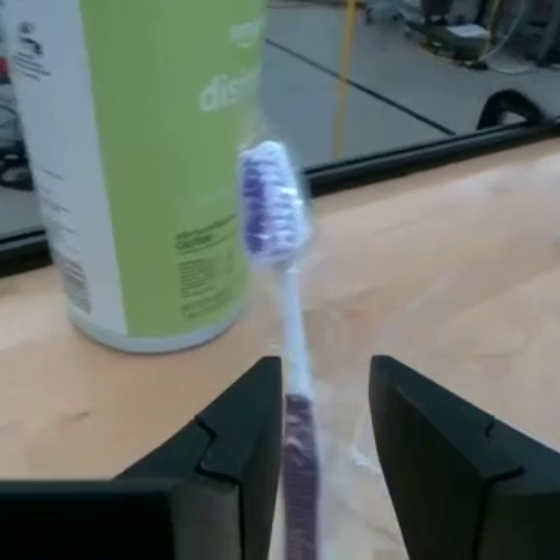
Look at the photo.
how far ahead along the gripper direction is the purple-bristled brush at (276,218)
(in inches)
Approximately 0.8 inches
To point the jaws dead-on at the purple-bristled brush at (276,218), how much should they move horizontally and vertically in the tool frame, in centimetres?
1.0 centimetres left, 3.0 centimetres up
